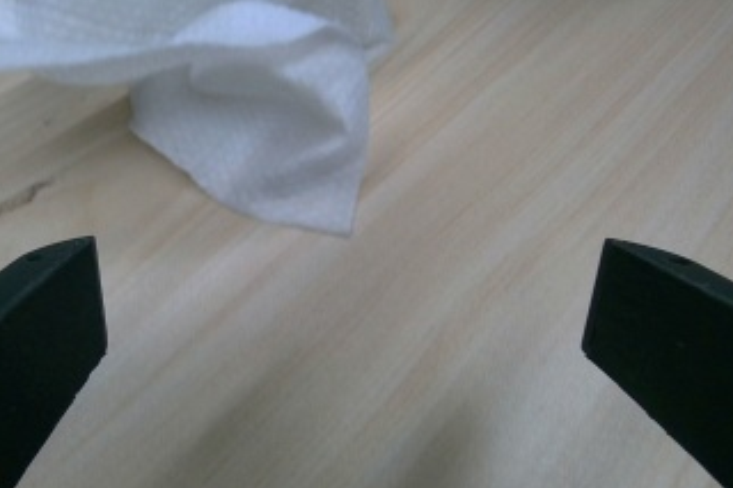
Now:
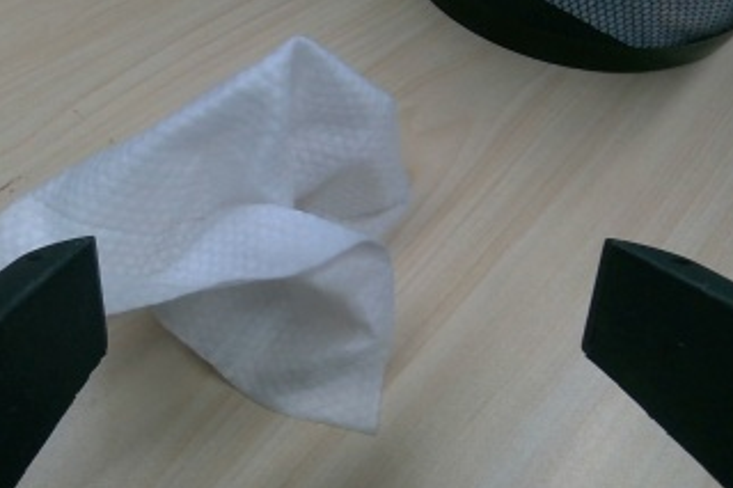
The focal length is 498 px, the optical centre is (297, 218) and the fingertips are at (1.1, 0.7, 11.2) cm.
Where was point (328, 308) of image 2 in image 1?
[302, 107]
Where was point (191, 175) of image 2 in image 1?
out of view
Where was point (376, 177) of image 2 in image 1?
out of view
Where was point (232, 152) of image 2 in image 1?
out of view
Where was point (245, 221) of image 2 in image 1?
[216, 17]
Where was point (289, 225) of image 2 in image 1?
[260, 16]
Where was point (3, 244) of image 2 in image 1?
out of view
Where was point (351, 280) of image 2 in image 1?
[324, 74]
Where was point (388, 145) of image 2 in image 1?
out of view
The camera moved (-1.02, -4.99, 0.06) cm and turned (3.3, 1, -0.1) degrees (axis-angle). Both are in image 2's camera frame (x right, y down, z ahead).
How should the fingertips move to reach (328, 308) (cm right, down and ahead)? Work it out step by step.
Match in image 1: (302, 107)
Lens distortion: small
Corrected for the turn = (302, 107) rotated by (-3.3, -1, 0.1) degrees = (293, 137)
Parallax in y = 137 - 308 = -171 px
Pixels from centre = 137 - 218 = -81 px
Depth = (focal length * move down - pixels from centre * move ahead) / parallax = (498 * (-4.99) - (-81) * 0.06) / (-171) = (-2485.02 - (-4.86)) / (-171) = -2480.16 / (-171) = 14.5 cm
Right of the camera = (x - centre x) * depth / focal length = (328 - 297) * 14.5 / 498 = 0.9 cm
Down from the camera = (y - centre y) * depth / focal length = (308 - 218) * 14.5 / 498 = 2.6 cm
Offset = (right, down, depth) - fingertips = (0.9, 2.6, 14.5) - (1.1, 0.7, 11.2) = (-0.2, 1.9, 3.3) cm
Between the fingers? no
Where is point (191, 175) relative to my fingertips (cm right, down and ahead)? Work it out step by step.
Match in image 1: out of view, so can't triangulate
Depth by eye ~ 13.6 cm
Right of the camera = (x - centre x) * depth / focal length = (191 - 297) * 13.6 / 498 = -2.9 cm
Down from the camera = (y - centre y) * depth / focal length = (175 - 218) * 13.6 / 498 = -1.2 cm
Offset = (right, down, depth) - fingertips = (-2.9, -1.2, 13.6) - (1.1, 0.7, 11.2) = (-4.0, -1.9, 2.4) cm
Between the fingers? no
